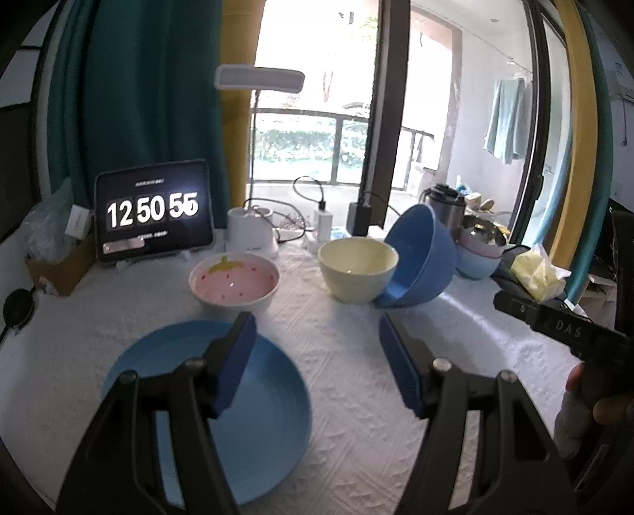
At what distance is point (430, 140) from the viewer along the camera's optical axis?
2.042 meters

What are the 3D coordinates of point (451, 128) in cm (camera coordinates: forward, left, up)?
(184.8, -131.7, 123.4)

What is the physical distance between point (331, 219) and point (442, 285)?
24.4 centimetres

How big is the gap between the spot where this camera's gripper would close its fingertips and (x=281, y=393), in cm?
12.1

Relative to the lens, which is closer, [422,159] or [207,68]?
[207,68]

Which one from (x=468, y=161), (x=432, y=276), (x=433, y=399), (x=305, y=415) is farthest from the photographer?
(x=468, y=161)

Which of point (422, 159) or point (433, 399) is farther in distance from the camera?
point (422, 159)

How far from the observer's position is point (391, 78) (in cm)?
48.2

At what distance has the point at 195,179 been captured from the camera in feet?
1.388

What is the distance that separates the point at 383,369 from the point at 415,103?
2350 mm

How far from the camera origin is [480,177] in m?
2.109

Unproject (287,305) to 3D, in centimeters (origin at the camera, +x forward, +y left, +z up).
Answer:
(34.6, 4.0, -7.1)

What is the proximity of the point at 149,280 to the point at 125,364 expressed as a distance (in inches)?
7.73

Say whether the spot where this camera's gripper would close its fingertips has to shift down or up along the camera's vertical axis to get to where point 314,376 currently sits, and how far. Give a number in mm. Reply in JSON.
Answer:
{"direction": "down", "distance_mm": 98}

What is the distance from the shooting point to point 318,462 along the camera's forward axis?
0.157 metres

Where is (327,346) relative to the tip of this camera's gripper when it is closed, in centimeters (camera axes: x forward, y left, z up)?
(15.5, -1.5, -7.6)

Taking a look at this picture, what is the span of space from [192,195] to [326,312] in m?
0.334

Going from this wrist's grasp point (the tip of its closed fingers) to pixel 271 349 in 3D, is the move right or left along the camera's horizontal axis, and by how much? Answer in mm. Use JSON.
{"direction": "left", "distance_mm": 43}

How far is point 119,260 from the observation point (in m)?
0.346

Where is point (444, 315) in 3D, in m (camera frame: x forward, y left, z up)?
(0.343, -0.208, -0.096)

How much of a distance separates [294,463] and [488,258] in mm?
460

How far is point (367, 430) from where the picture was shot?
0.616 feet

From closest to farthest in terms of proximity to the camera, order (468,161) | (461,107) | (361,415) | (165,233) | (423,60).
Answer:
(361,415)
(165,233)
(423,60)
(461,107)
(468,161)

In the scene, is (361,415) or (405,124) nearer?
(361,415)

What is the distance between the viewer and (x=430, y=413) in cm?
6.1

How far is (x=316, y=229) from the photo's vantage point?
48.7cm

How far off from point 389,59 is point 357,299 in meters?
0.595
